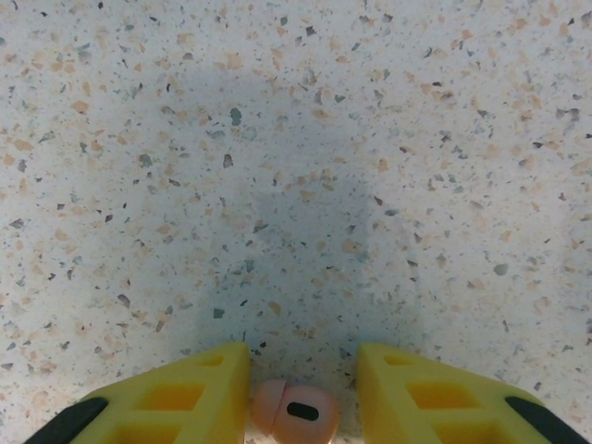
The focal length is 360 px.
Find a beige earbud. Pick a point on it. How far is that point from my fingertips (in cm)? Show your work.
Where the fingertips would meet: at (302, 360), depth: about 9.3 cm
Beige earbud: at (296, 413), depth: about 8.3 cm
Forward = object depth - fingertip depth = 8.3 - 9.3 = -1.0 cm
Right of the fingertips: about -0.2 cm
Down from the fingertips: about 0.8 cm
Total distance = sqrt(forward^2 + right^2 + down^2) = sqrt((-1.0)^2 + (-0.2)^2 + 0.8^2) = 1.3 cm
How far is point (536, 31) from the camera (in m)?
0.093
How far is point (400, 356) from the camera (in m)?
0.080
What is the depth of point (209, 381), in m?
0.070
